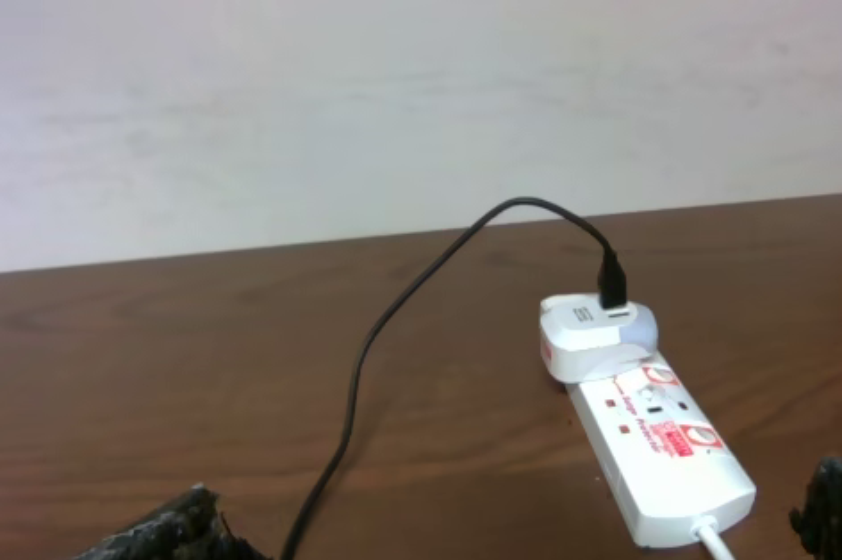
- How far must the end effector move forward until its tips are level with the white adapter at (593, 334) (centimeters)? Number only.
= 23.9
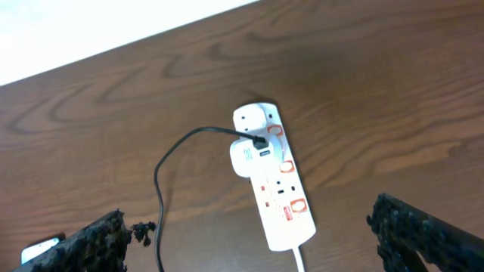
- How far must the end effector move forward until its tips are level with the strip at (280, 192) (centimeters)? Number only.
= 20.0
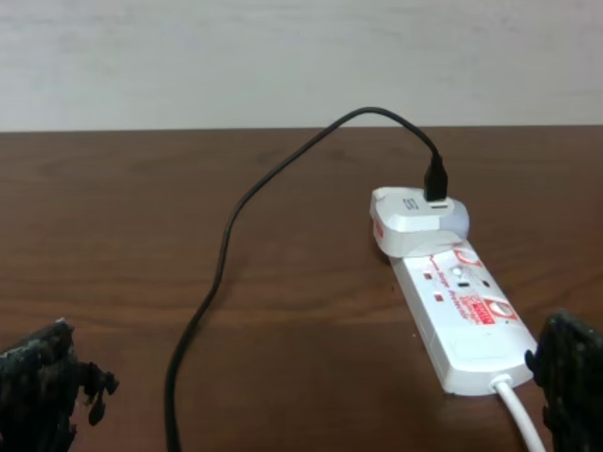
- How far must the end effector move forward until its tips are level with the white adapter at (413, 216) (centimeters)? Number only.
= 23.3
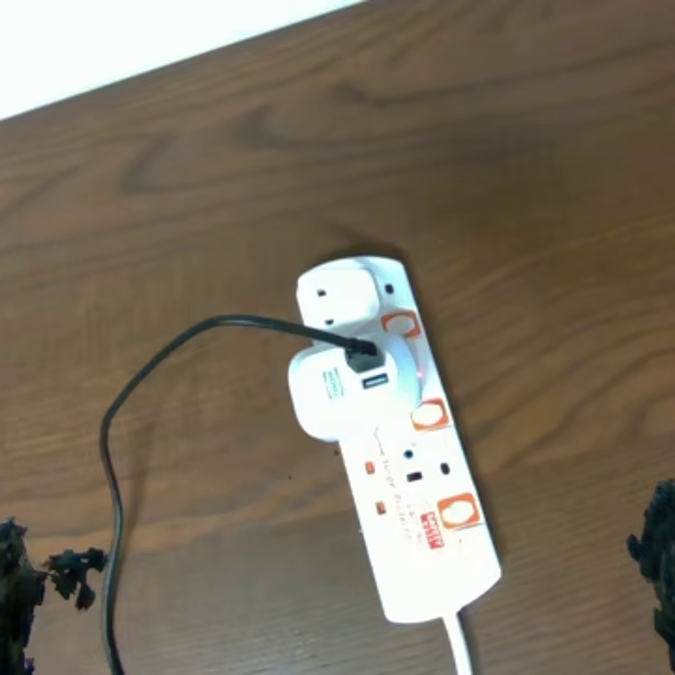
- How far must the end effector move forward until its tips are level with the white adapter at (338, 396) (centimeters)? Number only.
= 20.7
